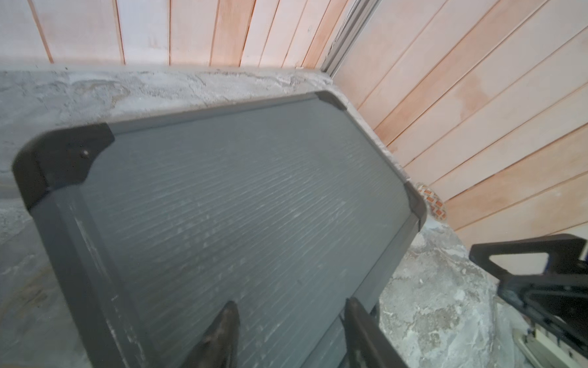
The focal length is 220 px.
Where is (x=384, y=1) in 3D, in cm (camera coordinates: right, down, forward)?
(20.4, -38.4, 49.9)

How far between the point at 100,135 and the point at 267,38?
39.1cm

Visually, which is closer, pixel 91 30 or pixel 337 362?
pixel 337 362

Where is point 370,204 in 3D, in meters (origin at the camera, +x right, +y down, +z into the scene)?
(0.078, 0.020, 0.226)

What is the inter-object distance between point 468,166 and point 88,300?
62.4cm

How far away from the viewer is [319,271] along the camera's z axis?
0.162 meters

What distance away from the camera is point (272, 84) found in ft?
1.464

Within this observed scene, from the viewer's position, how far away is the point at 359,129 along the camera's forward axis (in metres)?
0.297

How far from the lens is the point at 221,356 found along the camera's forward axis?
6.6cm

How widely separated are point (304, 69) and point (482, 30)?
35.9cm

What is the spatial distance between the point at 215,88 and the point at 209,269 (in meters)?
0.311

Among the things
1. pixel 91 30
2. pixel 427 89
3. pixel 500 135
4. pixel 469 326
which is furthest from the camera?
pixel 427 89

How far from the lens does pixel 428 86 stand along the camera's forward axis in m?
0.495

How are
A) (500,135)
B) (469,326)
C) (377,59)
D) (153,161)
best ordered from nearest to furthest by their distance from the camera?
(153,161)
(469,326)
(500,135)
(377,59)

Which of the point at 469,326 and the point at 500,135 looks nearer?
the point at 469,326

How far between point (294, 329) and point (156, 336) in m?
0.074

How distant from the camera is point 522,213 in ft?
1.494

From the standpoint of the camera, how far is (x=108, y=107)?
0.260 m

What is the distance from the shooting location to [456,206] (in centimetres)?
52.8

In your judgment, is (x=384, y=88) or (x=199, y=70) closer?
(x=199, y=70)

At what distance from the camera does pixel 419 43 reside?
0.482 meters

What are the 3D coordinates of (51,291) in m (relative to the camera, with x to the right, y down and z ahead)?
(-0.185, 0.076, 0.166)

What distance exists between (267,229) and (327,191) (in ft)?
0.241
